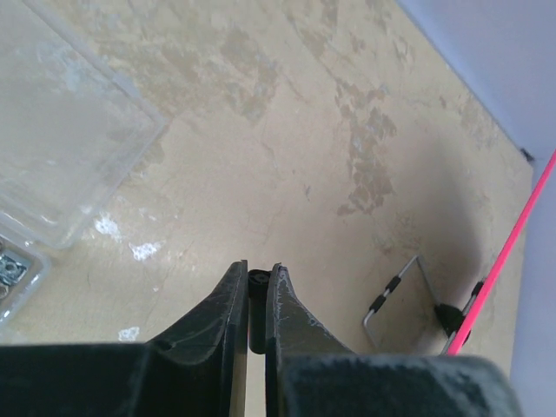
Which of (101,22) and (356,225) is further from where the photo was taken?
(356,225)

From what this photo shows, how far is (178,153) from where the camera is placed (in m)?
0.33

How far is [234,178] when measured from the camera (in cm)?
36.8

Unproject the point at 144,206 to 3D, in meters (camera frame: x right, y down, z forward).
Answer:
(-0.112, -0.002, 0.314)

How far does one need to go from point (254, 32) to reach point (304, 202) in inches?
7.41

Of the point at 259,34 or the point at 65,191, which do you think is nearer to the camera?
the point at 65,191

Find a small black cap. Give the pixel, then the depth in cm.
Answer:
(256, 295), 13.0 cm

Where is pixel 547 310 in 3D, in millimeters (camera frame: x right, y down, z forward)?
(547, 207, 744)

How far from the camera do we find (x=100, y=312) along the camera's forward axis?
28.9 centimetres

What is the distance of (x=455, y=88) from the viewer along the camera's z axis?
647 millimetres

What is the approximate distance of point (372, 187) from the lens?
49.7 cm

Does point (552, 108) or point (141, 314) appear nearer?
point (141, 314)

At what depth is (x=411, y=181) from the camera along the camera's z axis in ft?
1.81

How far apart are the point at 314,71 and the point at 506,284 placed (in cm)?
60.8

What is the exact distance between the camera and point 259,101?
1.279 feet

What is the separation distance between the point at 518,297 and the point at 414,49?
0.57 meters

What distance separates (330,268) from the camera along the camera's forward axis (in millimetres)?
444

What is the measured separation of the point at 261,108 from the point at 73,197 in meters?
0.20
